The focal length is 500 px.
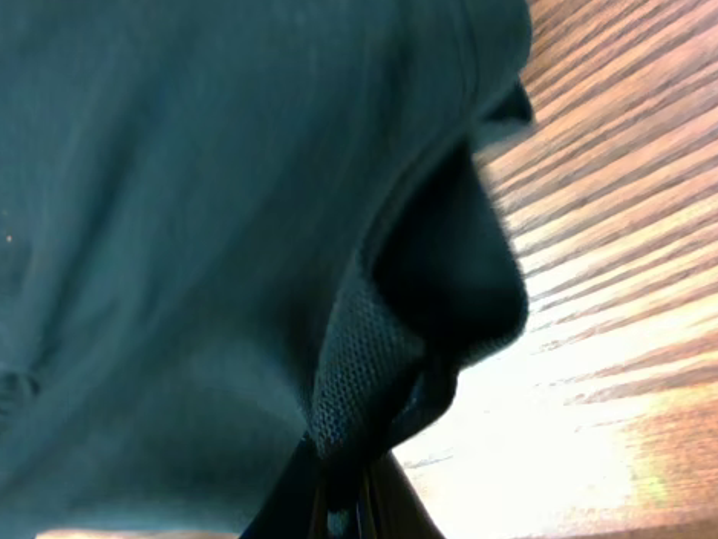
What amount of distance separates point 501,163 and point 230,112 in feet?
0.325

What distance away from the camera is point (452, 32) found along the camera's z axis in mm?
145

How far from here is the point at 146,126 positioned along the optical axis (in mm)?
198

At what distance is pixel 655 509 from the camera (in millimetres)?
213

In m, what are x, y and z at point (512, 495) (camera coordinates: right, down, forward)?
(0.074, 0.109, 0.240)

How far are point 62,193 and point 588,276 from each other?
232mm

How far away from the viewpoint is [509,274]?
0.176 metres

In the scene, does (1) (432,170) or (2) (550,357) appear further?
(2) (550,357)

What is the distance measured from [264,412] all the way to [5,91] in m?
0.193

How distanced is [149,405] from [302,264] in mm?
173

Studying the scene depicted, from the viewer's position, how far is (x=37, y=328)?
0.301 m

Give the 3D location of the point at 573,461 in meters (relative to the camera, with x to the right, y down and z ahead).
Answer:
(0.093, 0.083, 0.215)

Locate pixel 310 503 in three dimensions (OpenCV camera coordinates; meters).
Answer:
(-0.006, 0.030, 0.064)

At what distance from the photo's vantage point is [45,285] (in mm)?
274

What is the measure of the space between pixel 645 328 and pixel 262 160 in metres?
0.151

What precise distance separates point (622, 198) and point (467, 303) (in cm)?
5.9

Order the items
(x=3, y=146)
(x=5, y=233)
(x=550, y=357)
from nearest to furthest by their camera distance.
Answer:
(x=550, y=357)
(x=3, y=146)
(x=5, y=233)

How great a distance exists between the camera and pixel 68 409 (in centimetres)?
35.4

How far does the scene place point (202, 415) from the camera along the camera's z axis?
285mm

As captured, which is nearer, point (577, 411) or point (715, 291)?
point (715, 291)

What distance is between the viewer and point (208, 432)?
289 millimetres

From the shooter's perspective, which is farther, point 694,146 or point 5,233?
point 5,233

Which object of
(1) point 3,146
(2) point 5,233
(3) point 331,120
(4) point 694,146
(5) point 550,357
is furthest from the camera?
(2) point 5,233
